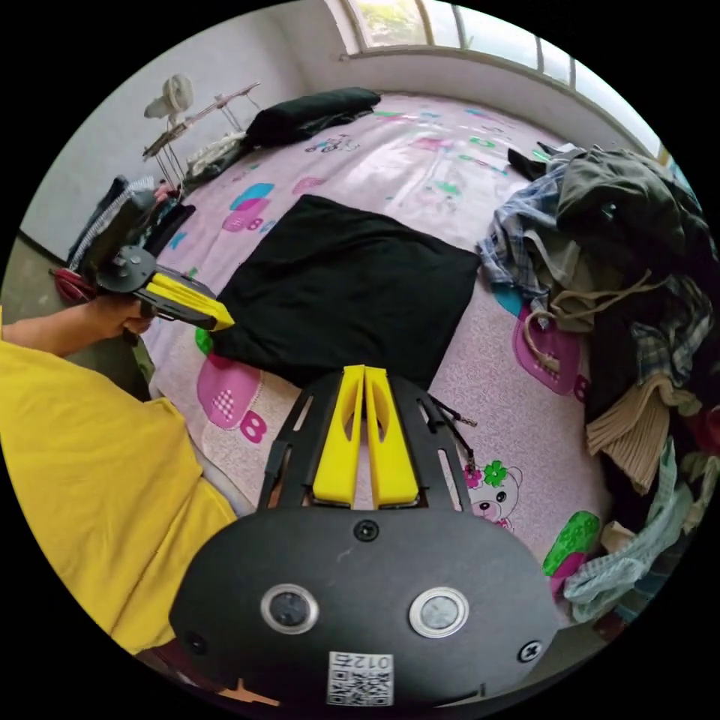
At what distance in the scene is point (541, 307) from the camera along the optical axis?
21.8 cm

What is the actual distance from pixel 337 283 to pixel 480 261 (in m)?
0.200

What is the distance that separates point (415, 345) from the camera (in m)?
0.224

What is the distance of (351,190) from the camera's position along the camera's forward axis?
333mm

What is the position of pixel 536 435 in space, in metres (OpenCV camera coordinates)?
(0.223, 0.088, 0.203)

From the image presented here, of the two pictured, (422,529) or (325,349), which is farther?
(325,349)

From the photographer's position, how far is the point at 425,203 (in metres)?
0.302

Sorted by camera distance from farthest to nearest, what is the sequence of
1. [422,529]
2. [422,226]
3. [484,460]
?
[422,226], [484,460], [422,529]

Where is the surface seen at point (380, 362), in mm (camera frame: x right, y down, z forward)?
(20, -4, 228)

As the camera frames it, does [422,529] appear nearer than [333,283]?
Yes

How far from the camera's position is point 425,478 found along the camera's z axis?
0.061 meters

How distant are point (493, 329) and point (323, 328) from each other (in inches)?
8.58

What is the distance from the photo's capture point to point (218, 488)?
23.5 cm

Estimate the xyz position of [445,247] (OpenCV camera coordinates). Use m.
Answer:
(0.118, -0.167, 0.252)

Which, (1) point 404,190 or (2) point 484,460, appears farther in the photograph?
(1) point 404,190

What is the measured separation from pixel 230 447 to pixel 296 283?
0.807 feet

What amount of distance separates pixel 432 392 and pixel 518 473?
158 millimetres

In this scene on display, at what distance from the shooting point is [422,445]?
0.237 ft

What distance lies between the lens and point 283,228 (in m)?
0.300

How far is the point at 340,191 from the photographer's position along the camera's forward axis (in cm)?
33.7

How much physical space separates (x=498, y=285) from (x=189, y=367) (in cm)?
50.8

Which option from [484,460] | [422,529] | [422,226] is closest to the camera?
[422,529]

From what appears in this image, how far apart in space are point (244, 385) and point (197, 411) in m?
0.108
